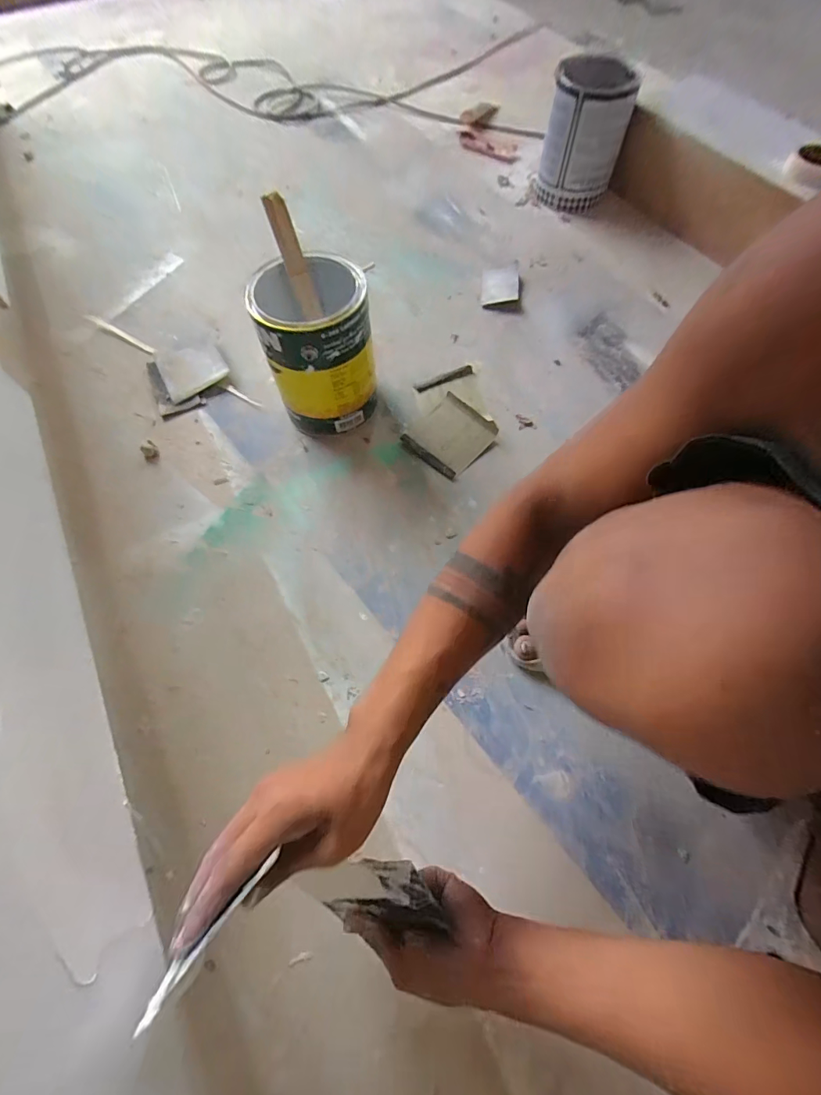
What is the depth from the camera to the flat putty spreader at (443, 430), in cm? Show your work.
Opposite edges: (418, 416), (478, 459)
Actual span parallel to the image plane ~ 12.2 cm
Span in the image = sqrt((478 - 418)**2 + (459 - 416)**2) = 74 px
Focal length ~ 450 px
Distance from the camera = focal length * actual span / span in the image = 450 * 12.2 / 74 = 74.2 cm
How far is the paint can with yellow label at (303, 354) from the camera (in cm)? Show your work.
Opposite edges: (310, 253), (310, 434)
Actual span parallel to the image plane ~ 27.9 cm
Span in the image = 434 - 253 = 181 px
Distance from the camera = focal length * actual span / span in the image = 450 * 27.9 / 181 = 69.4 cm
